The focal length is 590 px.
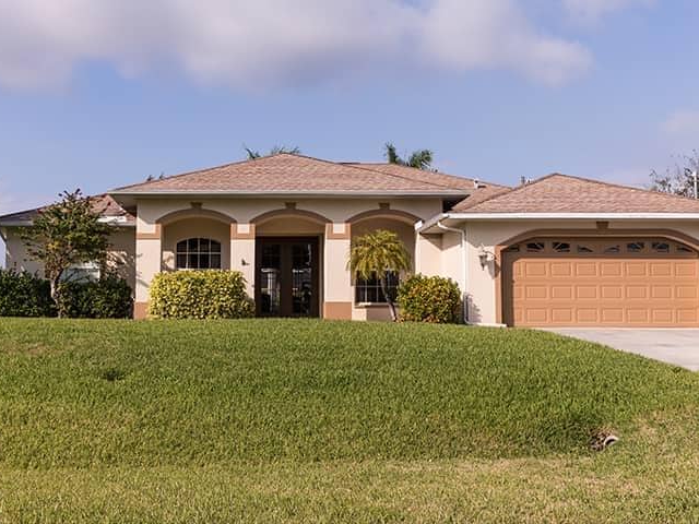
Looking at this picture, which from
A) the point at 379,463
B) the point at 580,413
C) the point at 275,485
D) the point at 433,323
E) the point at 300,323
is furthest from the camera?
the point at 433,323

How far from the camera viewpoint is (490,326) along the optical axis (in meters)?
13.2

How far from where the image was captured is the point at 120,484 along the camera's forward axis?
5.00m

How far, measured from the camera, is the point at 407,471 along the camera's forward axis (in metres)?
5.61

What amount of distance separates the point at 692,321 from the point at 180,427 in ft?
43.0

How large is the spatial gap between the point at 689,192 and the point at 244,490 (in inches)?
1434

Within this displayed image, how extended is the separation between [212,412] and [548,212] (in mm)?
10407

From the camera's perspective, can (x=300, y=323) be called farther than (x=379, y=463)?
Yes

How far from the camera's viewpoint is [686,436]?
247 inches

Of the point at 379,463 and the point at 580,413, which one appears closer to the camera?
the point at 379,463

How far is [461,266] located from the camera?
48.9ft

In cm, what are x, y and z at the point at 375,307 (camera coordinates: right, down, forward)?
(71, 126, 1638)

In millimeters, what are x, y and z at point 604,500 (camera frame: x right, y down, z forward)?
(1909, 1789, 4481)

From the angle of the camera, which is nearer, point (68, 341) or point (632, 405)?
point (632, 405)

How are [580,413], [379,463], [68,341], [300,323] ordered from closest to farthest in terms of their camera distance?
[379,463] → [580,413] → [68,341] → [300,323]

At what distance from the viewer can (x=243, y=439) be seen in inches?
248

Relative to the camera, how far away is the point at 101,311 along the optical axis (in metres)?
15.5

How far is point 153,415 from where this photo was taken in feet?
21.9

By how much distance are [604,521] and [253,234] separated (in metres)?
12.9

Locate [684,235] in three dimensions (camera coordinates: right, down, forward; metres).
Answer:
(8.21, -0.66, 14.75)

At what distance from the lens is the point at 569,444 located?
6.49m

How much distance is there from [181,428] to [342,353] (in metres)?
2.93

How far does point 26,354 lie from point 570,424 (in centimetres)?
741
